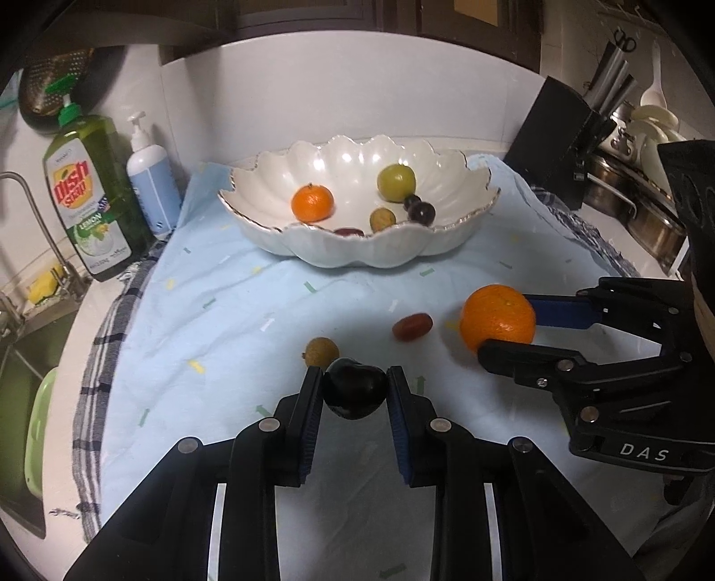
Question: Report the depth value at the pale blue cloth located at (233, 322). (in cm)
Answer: 20.1 cm.

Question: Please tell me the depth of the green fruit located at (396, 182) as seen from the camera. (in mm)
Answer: 291 mm.

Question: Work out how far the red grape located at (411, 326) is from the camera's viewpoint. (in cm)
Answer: 18.6 cm.

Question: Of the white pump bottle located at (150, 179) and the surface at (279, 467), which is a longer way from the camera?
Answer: The white pump bottle located at (150, 179).

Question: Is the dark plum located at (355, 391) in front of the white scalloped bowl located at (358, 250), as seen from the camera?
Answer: Yes.

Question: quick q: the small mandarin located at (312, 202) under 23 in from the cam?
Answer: Yes.

